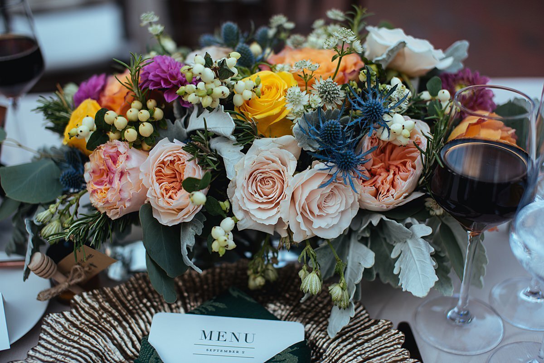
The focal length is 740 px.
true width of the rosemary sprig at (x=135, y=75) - 3.3cm
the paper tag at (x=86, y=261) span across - 2.9cm
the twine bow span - 5.3cm
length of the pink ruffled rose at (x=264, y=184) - 7.5cm
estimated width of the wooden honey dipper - 1.6cm
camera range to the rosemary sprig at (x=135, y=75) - 60.9cm
